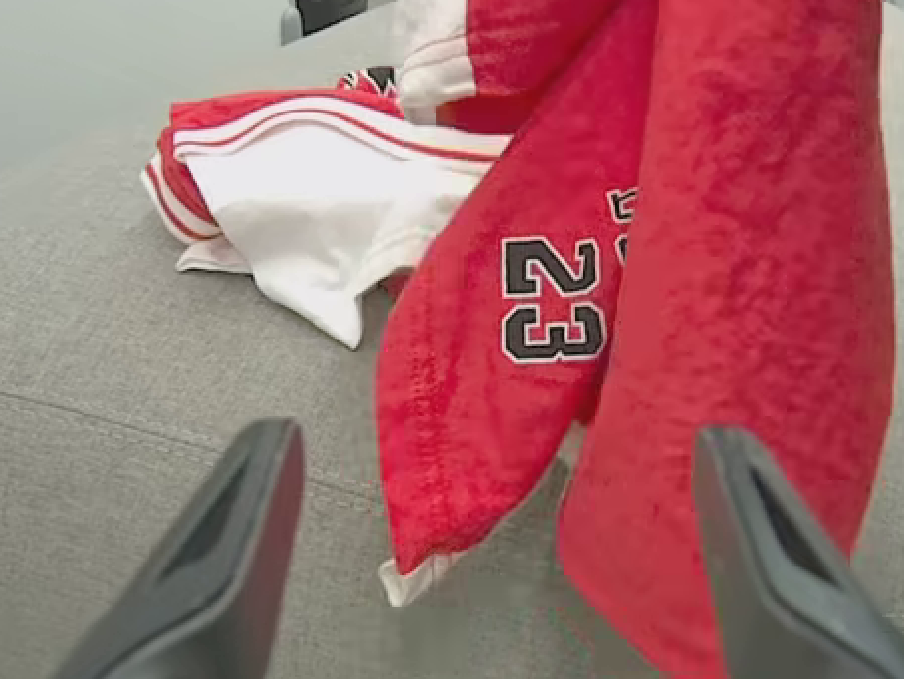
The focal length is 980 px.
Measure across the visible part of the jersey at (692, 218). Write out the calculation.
Real size ≈ 11.7 cm
Edge pixels: (458, 208), (888, 227)
Size in pixels = √((888 - 458)² + (227 - 208)²) = 430 px
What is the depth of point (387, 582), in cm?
30.8
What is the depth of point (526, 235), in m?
0.28
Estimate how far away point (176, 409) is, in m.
0.36
